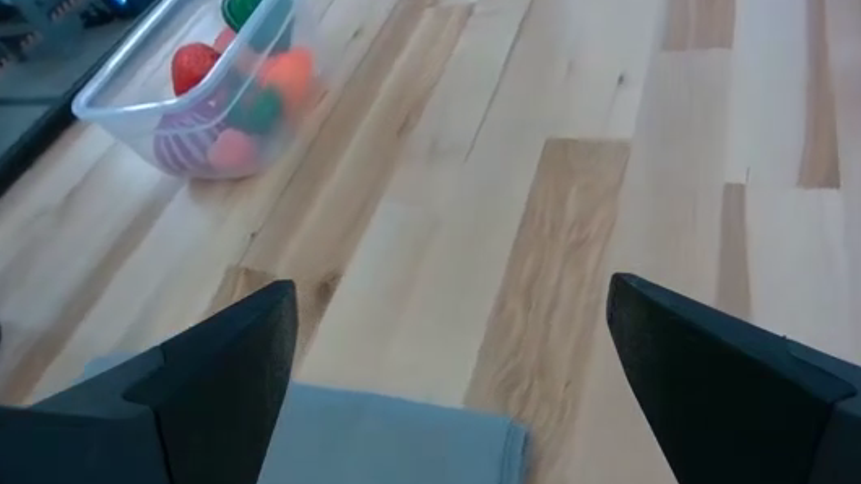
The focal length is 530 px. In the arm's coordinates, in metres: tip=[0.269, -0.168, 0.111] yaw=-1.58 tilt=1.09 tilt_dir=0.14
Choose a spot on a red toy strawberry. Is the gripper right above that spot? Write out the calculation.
Red toy strawberry: at (195, 56)
Going straight down, the gripper lands at: (521, 463)
Error right in the image: about -0.192 m
Error up in the image: about 0.286 m
Image right, in the arm's axes = (cos(yaw), sin(yaw)) = (cos(-1.58), sin(-1.58)) = (-0.009, -1.000)
Image up, in the arm's axes = (-sin(yaw), cos(yaw)) = (1.000, -0.009)
Move = error right * image right + error up * image up = -0.192 * (-0.009, -1.000) + 0.286 * (1.000, -0.009) = (0.288, 0.189) m
Goal = tip + move = (0.269, -0.168) + (0.288, 0.189) = (0.557, 0.021) m
Length of the move = sqrt(0.288^2 + 0.189^2) = 0.344 m
Lined up (within 0.02 m)? 0.344 >= 0.02, so no
